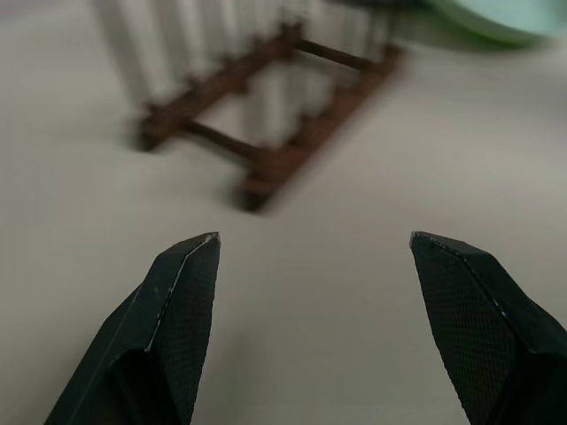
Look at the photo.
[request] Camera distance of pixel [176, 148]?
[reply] roughly 230 mm
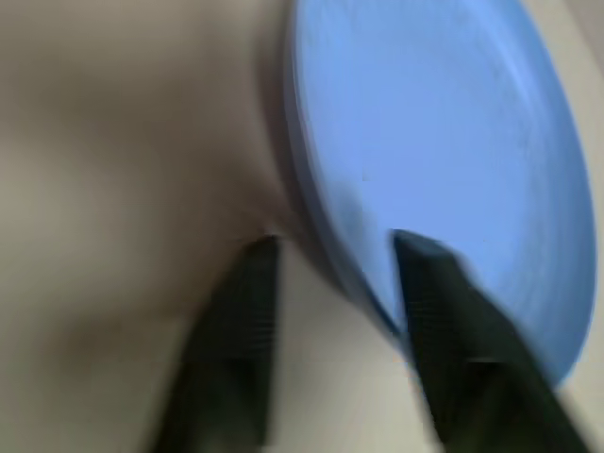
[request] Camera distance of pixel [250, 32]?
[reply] roughly 125 mm
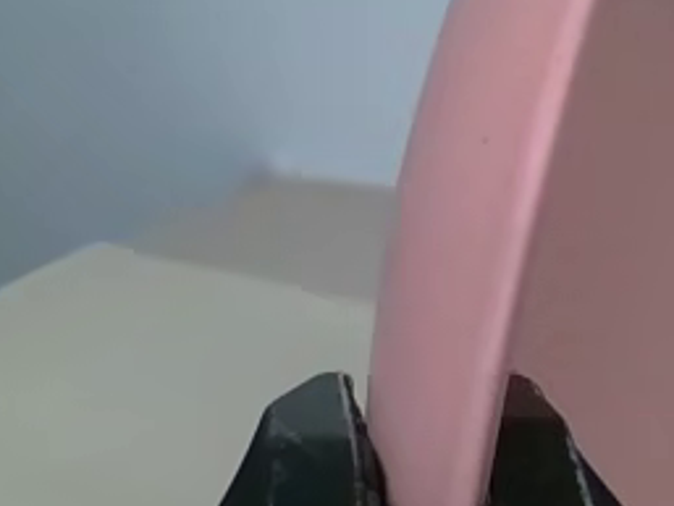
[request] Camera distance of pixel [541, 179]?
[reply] roughly 66 mm
